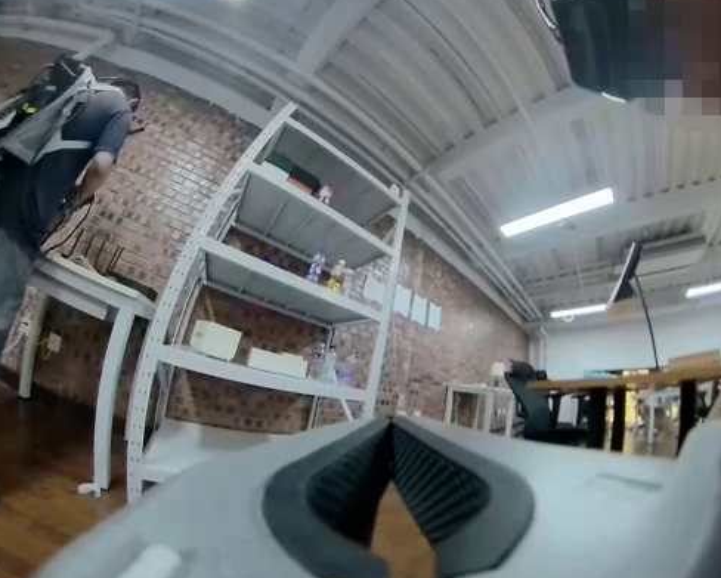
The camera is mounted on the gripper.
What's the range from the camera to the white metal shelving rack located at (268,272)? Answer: 0.89 m
